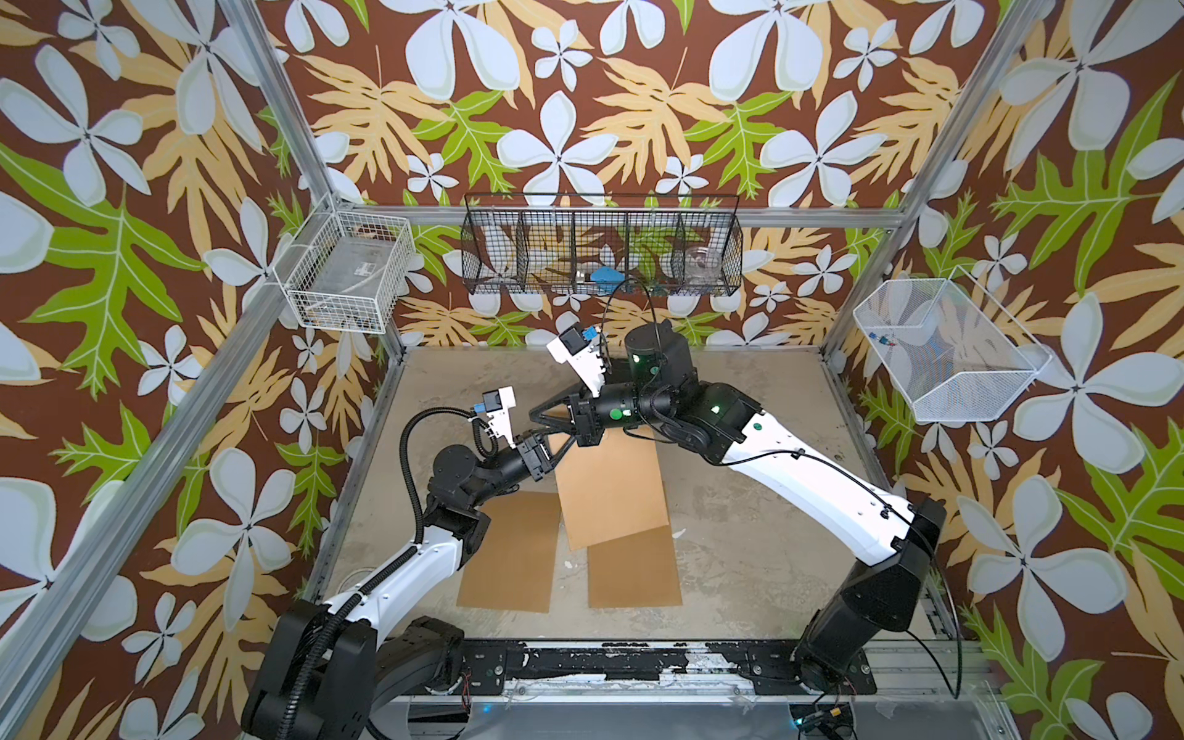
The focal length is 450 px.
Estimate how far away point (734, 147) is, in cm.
85.8
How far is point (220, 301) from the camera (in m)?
0.67
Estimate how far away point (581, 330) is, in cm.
56.2
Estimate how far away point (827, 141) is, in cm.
85.1
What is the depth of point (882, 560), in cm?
44.0
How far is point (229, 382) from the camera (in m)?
0.64
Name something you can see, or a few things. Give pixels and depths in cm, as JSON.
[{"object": "black base rail", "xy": [507, 668], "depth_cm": 76.1}, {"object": "black wire basket", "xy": [543, 245], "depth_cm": 101.8}, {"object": "blue item in basket", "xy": [610, 280], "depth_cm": 95.5}]
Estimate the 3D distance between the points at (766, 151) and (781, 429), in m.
0.64
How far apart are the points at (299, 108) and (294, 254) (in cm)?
25.6
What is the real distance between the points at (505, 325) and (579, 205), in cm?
40.1
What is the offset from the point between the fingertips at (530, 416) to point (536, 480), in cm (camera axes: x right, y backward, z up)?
0.5, -2.6, -9.3
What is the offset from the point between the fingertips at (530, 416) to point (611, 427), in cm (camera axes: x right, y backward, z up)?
10.9, 4.8, -1.1
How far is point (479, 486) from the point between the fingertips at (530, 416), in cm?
12.0
